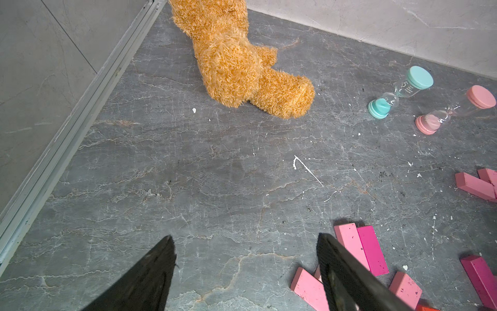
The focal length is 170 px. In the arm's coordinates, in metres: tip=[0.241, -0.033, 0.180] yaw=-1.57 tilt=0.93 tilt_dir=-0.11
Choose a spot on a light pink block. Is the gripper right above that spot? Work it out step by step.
Light pink block: pixel (404, 287)
Where the gripper would land: (230, 242)
Gap right in the image ~ 0.244 m
Gap up in the image ~ -0.054 m
Image right, in the arm's axes = (cos(yaw), sin(yaw)) = (cos(-1.57), sin(-1.57)) = (0.001, -1.000)
Image up, in the arm's axes = (-sin(yaw), cos(yaw)) = (1.000, 0.001)
Move = gap right * image right + gap up * image up = 0.244 * (0.001, -1.000) + (-0.054) * (1.000, 0.001) = (-0.054, -0.244) m
New position = tip + move = (0.241, -0.033) + (-0.054, -0.244) = (0.187, -0.277) m
Distance to move = sqrt((-0.054)**2 + (-0.244)**2) = 0.250 m
Lined up (within 0.02 m)? 0.250 >= 0.02, so no
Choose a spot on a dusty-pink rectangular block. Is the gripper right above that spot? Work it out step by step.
Dusty-pink rectangular block: pixel (306, 286)
Where the gripper would land: (230, 242)
Gap right in the image ~ 0.101 m
Gap up in the image ~ -0.049 m
Image right, in the arm's axes = (cos(yaw), sin(yaw)) = (cos(-1.57), sin(-1.57)) = (0.001, -1.000)
Image up, in the arm's axes = (-sin(yaw), cos(yaw)) = (1.000, 0.001)
Move = gap right * image right + gap up * image up = 0.101 * (0.001, -1.000) + (-0.049) * (1.000, 0.001) = (-0.049, -0.101) m
New position = tip + move = (0.241, -0.033) + (-0.049, -0.101) = (0.192, -0.134) m
Distance to move = sqrt((-0.049)**2 + (-0.101)**2) = 0.112 m
Lined up (within 0.02 m)? 0.112 >= 0.02, so no
